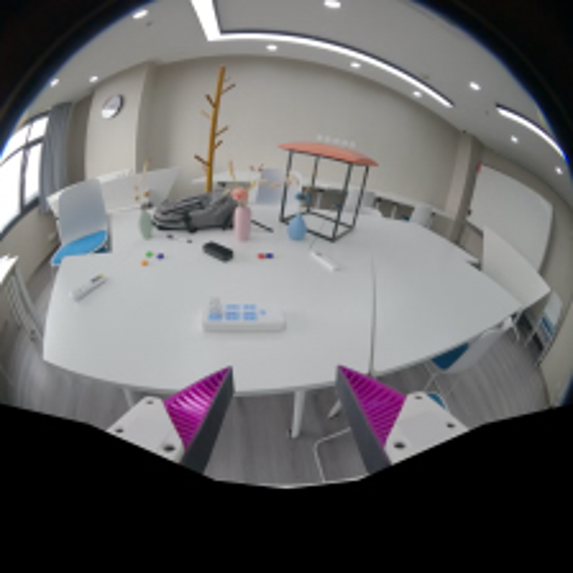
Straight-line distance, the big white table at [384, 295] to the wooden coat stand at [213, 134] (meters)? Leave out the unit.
1.477

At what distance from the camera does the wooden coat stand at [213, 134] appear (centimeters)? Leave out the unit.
123.7

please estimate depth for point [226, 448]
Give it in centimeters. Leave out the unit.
90.5

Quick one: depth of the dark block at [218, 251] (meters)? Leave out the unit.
0.826

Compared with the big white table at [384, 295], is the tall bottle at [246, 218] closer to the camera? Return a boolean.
False

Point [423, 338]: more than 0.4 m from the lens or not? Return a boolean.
True

